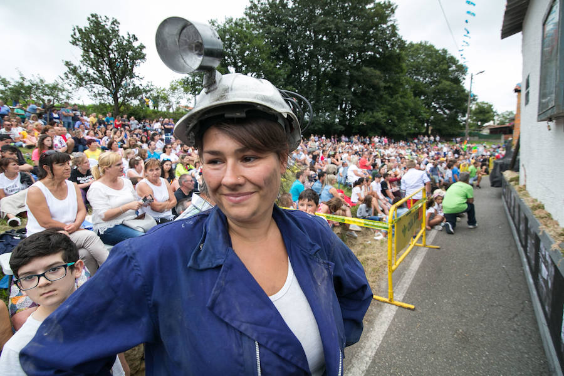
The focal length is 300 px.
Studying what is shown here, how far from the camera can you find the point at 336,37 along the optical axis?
40781 mm

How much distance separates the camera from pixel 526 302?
4.45 meters

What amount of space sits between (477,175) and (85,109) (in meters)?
32.1

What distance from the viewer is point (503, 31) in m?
10.0

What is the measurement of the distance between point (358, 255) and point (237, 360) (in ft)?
18.8

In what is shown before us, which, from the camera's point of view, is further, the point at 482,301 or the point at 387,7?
the point at 387,7

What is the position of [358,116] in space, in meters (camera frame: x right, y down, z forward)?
(10.88, -10.25, 42.47)

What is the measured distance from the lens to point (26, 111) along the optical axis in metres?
16.5

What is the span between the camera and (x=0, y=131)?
10234mm

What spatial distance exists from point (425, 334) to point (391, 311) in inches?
23.3

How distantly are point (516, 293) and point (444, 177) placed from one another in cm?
1355

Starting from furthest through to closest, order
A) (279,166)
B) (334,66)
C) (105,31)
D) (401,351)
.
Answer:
1. (334,66)
2. (105,31)
3. (401,351)
4. (279,166)

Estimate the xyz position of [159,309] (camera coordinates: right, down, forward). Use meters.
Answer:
(-0.43, 0.43, 1.05)

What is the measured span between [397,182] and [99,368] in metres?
12.6

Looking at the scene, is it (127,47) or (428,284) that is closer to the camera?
(428,284)

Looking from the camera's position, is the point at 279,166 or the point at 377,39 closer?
the point at 279,166

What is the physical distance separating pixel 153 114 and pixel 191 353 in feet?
121

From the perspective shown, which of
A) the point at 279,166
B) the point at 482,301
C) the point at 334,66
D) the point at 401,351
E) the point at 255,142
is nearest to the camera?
the point at 255,142

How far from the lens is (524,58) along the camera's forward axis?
8695mm

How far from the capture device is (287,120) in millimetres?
1345

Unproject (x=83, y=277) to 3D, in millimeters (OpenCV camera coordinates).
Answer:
(-2123, 953, 3172)

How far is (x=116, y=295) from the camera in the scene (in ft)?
3.30

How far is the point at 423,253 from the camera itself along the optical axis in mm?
6641
